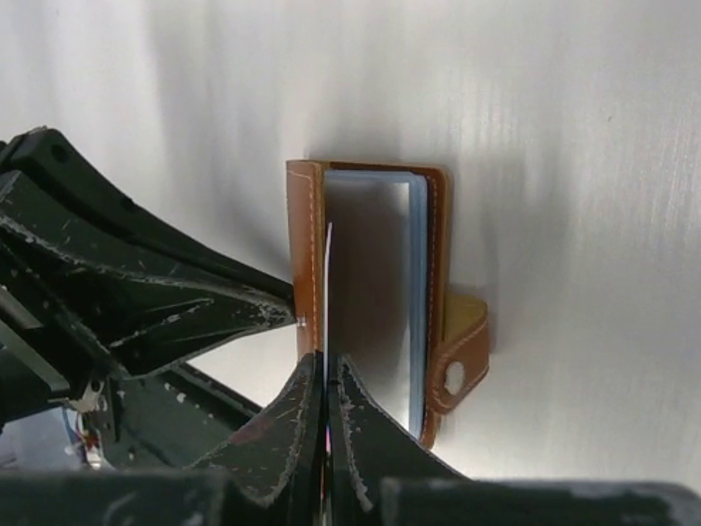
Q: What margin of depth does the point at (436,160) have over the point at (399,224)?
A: My estimate is 3.5cm.
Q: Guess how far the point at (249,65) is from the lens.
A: Close to 25.0cm.
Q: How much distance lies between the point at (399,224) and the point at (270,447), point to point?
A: Roughly 8.3cm.
